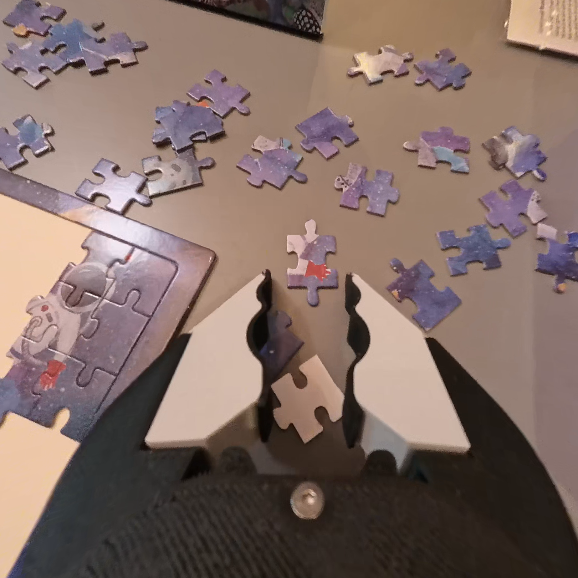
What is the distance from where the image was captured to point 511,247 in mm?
157

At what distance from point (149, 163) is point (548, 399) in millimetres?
252

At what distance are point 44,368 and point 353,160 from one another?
0.657 ft

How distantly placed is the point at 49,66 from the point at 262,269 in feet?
0.656

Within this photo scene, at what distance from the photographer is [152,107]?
197 mm

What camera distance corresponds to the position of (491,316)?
0.475ft

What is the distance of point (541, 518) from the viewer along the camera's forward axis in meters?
0.046

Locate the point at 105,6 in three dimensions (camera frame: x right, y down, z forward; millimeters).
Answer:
(-129, -201, 227)

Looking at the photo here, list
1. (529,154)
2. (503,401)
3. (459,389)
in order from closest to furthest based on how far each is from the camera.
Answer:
(459,389) < (503,401) < (529,154)

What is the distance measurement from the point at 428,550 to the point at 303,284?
0.121m

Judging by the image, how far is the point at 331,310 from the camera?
15.0 cm

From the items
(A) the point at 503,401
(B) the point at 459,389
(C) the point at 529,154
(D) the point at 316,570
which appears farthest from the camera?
(C) the point at 529,154

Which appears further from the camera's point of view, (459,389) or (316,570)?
(459,389)

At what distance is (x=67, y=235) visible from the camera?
0.169 metres

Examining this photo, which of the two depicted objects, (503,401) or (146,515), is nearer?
(146,515)

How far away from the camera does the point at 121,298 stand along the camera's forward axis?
0.156 metres

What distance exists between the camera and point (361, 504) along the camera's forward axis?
0.047 meters

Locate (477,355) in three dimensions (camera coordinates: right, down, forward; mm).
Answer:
(98, 35, 139)

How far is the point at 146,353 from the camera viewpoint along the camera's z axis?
5.78 inches

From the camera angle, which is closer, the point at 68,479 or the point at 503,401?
the point at 68,479

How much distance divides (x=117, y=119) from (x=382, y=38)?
0.626ft

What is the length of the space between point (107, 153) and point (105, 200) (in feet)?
0.108

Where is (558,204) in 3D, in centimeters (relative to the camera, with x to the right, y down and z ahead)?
(16.4, -5.0, 16.4)
